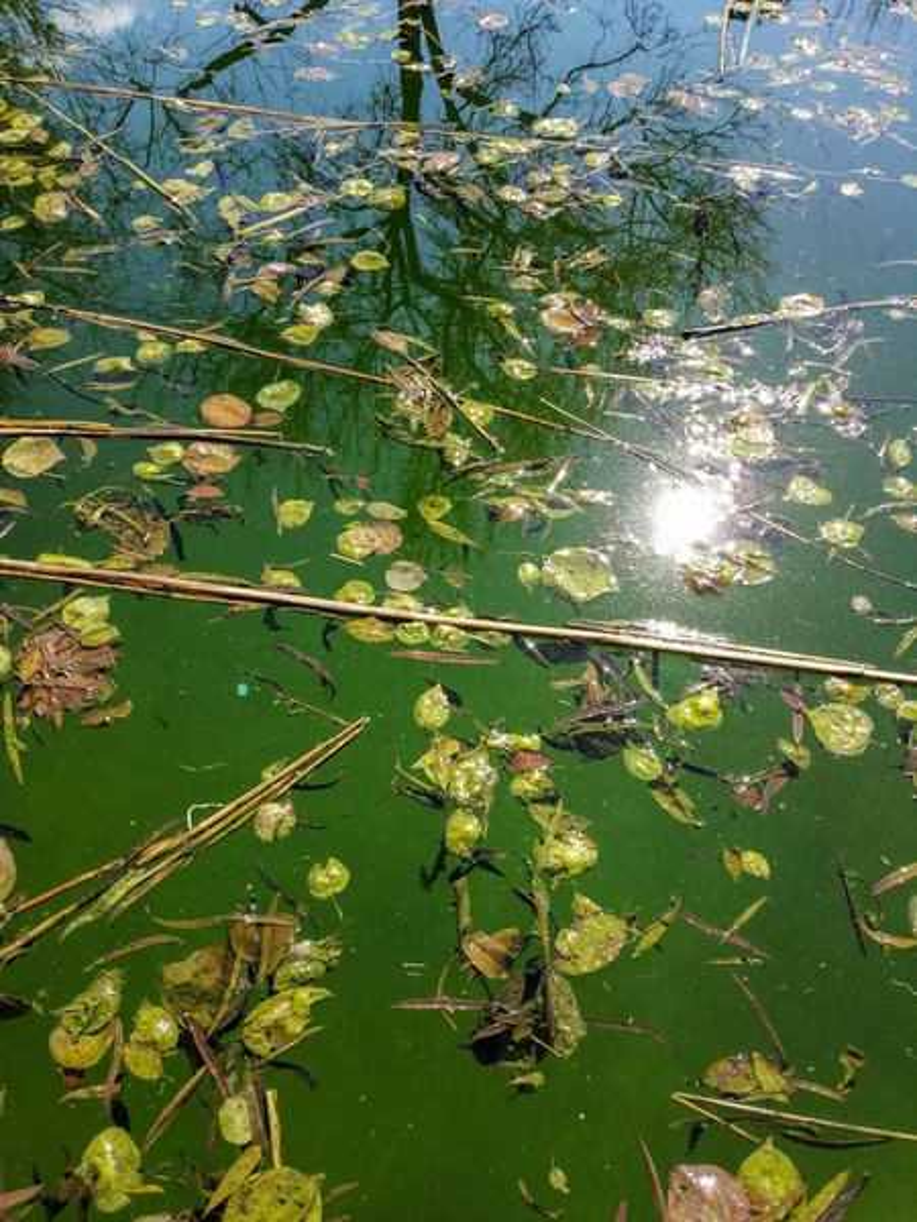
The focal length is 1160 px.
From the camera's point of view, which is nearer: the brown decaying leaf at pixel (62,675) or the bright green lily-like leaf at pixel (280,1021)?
bright green lily-like leaf
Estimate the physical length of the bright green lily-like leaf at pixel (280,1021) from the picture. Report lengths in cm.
6.0
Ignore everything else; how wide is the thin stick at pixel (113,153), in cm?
0.7
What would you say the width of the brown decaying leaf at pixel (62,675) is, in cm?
6.7
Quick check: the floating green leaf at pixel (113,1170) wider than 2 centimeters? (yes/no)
yes
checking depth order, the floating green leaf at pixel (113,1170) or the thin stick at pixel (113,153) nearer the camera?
floating green leaf
